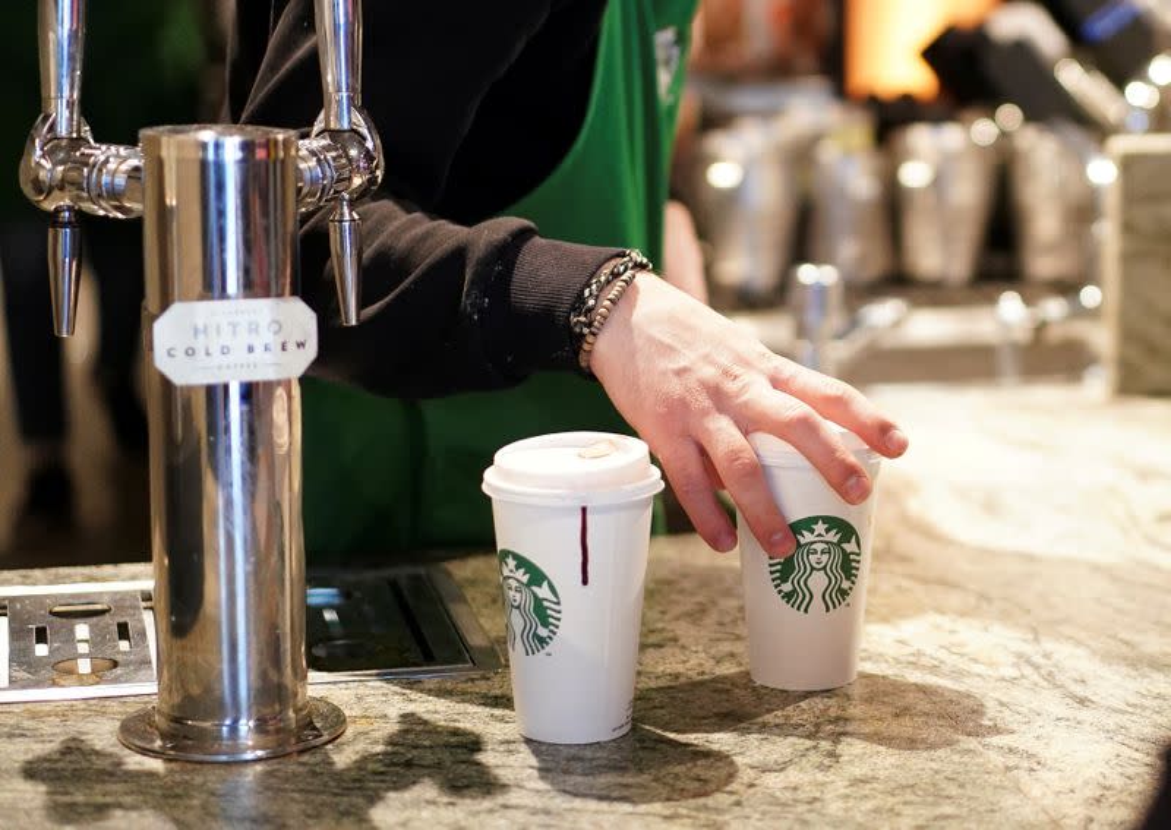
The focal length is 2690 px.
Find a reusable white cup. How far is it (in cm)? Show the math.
Position in the image: (574, 578)
Endpoints: (574, 432), (574, 742)
Span in the image = 742 - 432 = 310 px
Physical span ~ 15.7 cm
Depth = focal length * physical span / span in the image = 2690 * 15.7 / 310 = 136.2 cm
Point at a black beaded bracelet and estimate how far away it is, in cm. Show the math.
Position in the image: (602, 302)
Endpoints: (578, 365), (633, 249)
Span in the image = sqrt((633 - 578)**2 + (365 - 249)**2) = 128 px
Physical span ~ 7.2 cm
Depth = focal length * physical span / span in the image = 2690 * 7.2 / 128 = 151.3 cm
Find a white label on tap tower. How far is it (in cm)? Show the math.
Position in the image: (234, 341)
Endpoints: (154, 346), (316, 335)
Span in the image = sqrt((316 - 154)**2 + (346 - 335)**2) = 162 px
Physical span ~ 7.9 cm
Depth = focal length * physical span / span in the image = 2690 * 7.9 / 162 = 131.2 cm
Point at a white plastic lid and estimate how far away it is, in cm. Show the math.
Position in the image: (573, 470)
Endpoints: (485, 472), (657, 469)
Span in the image = sqrt((657 - 485)**2 + (472 - 469)**2) = 172 px
Physical span ~ 8.7 cm
Depth = focal length * physical span / span in the image = 2690 * 8.7 / 172 = 136.1 cm
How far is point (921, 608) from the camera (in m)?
1.656
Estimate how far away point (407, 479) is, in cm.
187.4
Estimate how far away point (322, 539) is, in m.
1.866
